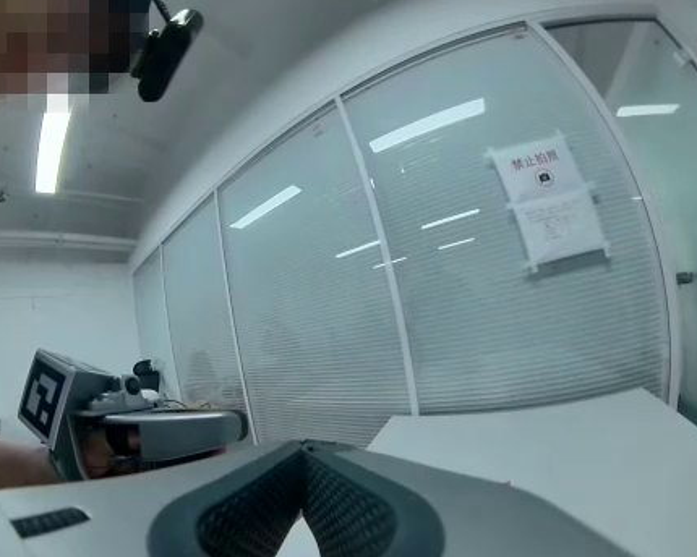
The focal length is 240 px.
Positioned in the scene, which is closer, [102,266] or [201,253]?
[201,253]

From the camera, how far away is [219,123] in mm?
1738

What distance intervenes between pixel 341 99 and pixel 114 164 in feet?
9.817

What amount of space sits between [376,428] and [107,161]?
388.6cm

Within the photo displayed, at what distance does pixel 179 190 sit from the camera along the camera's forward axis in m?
1.964

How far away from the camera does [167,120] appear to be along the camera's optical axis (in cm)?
199.7

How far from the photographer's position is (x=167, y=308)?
6.445 ft

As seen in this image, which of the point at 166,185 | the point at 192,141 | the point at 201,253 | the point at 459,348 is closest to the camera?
the point at 459,348

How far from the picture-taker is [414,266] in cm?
101.1

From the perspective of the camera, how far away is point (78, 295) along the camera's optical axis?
1966mm

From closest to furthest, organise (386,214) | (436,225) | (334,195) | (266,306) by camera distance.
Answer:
(436,225) < (386,214) < (334,195) < (266,306)

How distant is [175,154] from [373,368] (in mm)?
2773

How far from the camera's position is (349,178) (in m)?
1.165

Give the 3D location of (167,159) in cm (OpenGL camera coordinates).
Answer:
(-192.0, 142.6, -218.6)

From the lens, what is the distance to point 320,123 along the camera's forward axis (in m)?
1.279

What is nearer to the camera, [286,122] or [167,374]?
[286,122]

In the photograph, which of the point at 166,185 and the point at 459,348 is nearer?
the point at 459,348

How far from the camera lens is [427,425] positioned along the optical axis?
80.8 cm

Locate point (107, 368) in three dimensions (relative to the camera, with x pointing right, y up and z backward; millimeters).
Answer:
(-2950, -1021, -1976)

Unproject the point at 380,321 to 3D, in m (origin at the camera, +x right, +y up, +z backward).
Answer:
(0.138, -0.181, -1.041)

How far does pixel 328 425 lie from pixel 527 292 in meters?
1.060

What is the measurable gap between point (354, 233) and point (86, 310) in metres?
3.442

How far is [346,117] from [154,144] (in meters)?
2.513
